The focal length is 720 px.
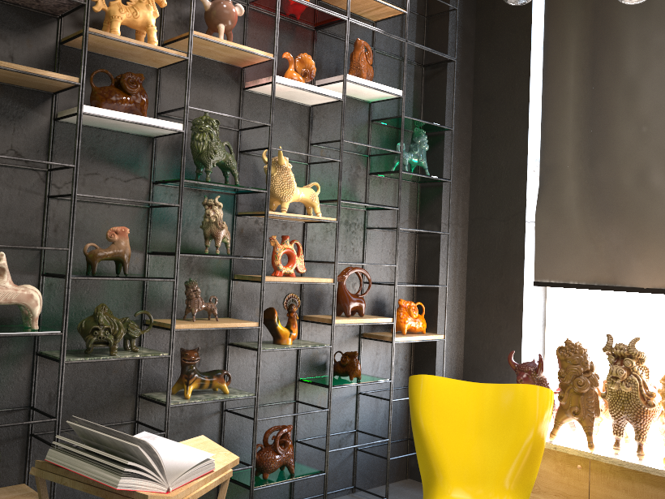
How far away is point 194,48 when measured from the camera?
136 inches

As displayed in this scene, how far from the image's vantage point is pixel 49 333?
2.82m

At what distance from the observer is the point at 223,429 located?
3.73 m

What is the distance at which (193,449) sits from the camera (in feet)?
9.24

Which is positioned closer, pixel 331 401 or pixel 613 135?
pixel 331 401

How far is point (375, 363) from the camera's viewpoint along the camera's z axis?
179 inches

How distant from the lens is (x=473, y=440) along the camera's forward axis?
3.24 metres

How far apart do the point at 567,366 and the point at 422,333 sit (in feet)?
3.70

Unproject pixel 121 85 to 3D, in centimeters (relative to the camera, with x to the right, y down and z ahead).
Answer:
(-92, -72, 309)

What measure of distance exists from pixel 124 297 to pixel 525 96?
2825 millimetres

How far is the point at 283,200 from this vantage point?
370 centimetres

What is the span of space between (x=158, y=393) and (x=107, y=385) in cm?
26

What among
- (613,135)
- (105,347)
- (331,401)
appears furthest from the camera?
(613,135)

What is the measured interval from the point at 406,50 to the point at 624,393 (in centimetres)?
225

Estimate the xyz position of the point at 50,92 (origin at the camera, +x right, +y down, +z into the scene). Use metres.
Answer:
(-1.22, -0.68, 3.05)

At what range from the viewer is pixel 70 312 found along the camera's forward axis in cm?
316

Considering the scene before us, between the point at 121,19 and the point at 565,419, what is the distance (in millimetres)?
2862

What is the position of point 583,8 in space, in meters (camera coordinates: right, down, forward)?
(1.54, -1.47, 4.36)

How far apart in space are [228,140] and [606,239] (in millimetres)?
2245

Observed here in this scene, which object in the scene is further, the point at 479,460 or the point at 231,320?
the point at 231,320

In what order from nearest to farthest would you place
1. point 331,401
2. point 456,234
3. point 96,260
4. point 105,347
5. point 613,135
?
point 96,260
point 105,347
point 331,401
point 613,135
point 456,234

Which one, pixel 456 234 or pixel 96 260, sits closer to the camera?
pixel 96 260

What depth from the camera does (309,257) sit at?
4131 mm
